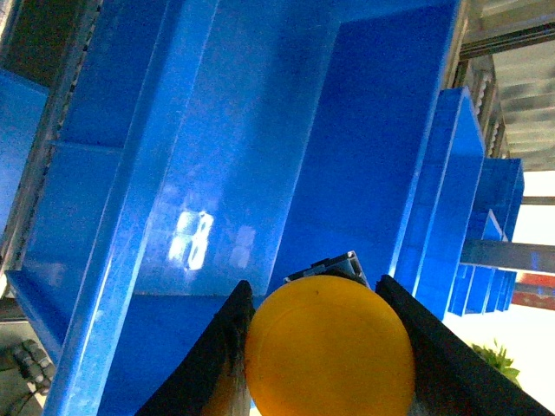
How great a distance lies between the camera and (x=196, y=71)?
169mm

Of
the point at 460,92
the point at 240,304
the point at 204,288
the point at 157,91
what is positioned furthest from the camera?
the point at 460,92

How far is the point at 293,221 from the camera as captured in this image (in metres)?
0.500

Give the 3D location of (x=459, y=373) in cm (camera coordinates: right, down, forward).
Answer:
(3.2, 2.9, 6.1)

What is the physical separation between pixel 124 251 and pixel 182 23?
4.23 inches

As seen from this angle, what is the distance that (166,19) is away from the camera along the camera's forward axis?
16.1cm

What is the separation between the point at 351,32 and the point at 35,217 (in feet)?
1.572

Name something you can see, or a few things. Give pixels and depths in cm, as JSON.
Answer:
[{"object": "blue box", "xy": [260, 172], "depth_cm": 44.9}, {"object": "yellow button", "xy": [330, 356], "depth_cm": 7.3}]

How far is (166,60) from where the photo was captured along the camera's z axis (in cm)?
15.6

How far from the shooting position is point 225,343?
72 millimetres

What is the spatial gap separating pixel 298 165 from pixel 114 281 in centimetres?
38.5

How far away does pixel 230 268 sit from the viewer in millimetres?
436

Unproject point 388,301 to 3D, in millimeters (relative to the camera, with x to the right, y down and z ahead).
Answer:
(28, 22, 88)

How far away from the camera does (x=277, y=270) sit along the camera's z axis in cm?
49.8

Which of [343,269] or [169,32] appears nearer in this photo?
[343,269]

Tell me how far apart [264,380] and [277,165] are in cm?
41.4

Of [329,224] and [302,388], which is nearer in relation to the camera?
[302,388]

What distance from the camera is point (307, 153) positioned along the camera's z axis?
0.512m
